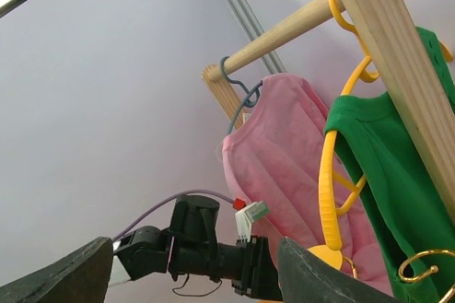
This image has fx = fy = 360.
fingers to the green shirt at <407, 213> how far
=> 0.318 m
